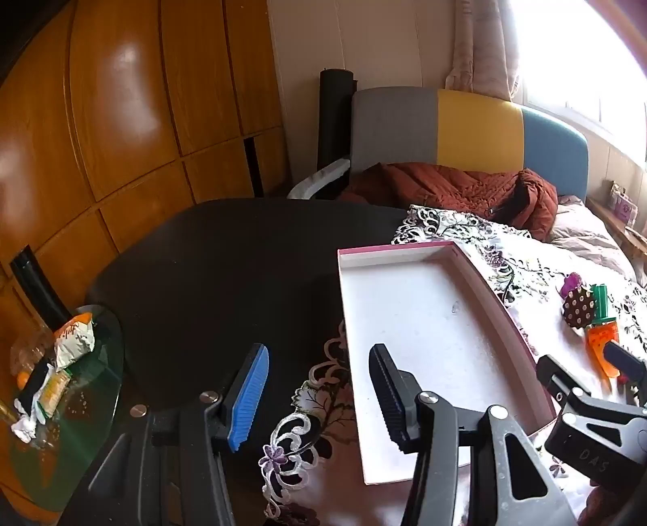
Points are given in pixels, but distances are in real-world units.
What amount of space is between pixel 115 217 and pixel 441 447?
903 millimetres

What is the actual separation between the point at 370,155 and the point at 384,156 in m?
0.061

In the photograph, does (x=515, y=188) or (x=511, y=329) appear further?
(x=515, y=188)

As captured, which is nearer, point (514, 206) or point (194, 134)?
point (514, 206)

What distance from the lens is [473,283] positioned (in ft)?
0.960

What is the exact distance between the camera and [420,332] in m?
0.260

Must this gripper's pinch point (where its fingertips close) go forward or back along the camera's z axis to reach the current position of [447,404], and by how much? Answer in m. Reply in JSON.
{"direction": "back", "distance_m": 0.062}

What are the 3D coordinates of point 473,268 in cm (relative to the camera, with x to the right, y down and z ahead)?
(21.2, -2.0, 29.2)

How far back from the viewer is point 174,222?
0.651 m

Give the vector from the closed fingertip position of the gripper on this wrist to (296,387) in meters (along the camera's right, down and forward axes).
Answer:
(-0.021, 0.069, 0.101)

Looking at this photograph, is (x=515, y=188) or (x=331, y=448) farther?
(x=515, y=188)

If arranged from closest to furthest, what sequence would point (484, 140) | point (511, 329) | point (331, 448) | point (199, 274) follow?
point (331, 448), point (511, 329), point (199, 274), point (484, 140)

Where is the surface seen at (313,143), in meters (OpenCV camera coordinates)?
(-0.029, -0.820, 1.303)

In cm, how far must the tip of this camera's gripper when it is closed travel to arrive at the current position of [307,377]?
12.5

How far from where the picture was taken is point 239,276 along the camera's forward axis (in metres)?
0.391

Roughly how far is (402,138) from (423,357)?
938mm

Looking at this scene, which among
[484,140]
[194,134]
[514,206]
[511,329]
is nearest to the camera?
[511,329]

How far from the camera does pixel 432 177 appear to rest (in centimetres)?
72.1

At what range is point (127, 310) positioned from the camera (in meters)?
0.357

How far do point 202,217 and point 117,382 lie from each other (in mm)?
514

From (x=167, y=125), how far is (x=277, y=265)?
77.0 cm

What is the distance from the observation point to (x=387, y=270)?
1.159 feet

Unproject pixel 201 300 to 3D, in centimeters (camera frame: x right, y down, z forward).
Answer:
(-17.8, 2.8, 35.3)

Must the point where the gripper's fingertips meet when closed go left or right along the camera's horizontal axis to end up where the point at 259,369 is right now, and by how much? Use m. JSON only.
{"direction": "left", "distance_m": 0.025}

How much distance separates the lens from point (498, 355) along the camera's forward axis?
214mm

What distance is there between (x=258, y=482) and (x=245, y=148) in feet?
4.143

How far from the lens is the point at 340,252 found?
1.171ft
